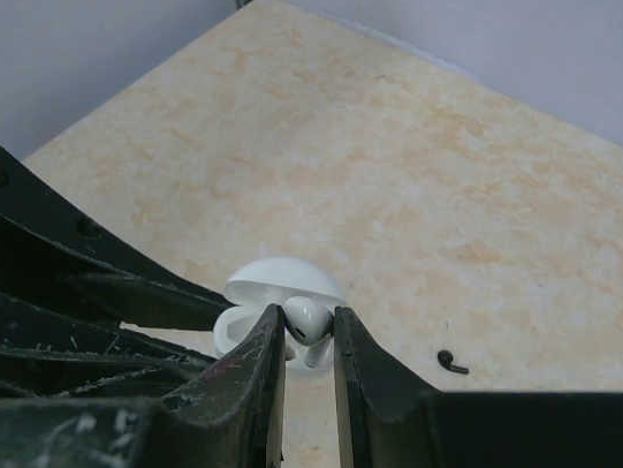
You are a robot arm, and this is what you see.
What depth would a depth sensor at the camera report for the surface at 28,314? [mm] Answer: 148 mm.
Is the surface at 55,95 nearer to the camera than the surface at 175,45, or the other way round? Answer: The surface at 55,95.
Is the surface at 456,369 or the surface at 47,103 the nearer one? Answer: The surface at 456,369.
Say how far the surface at 135,156 is from the surface at 47,103. [mm] Answer: 187 mm.
Estimate the real-world distance between the surface at 456,369 and the surface at 28,314. [mm] Answer: 370 mm.
Quick one: depth of the surface at 135,156? [mm] Answer: 618 mm.
Depth of the surface at 10,65 from the viewer? [mm] Answer: 622 mm.
Find the real distance, not the image one, between the surface at 10,65 and the surface at 55,95. [mm] Answer: 71 mm.
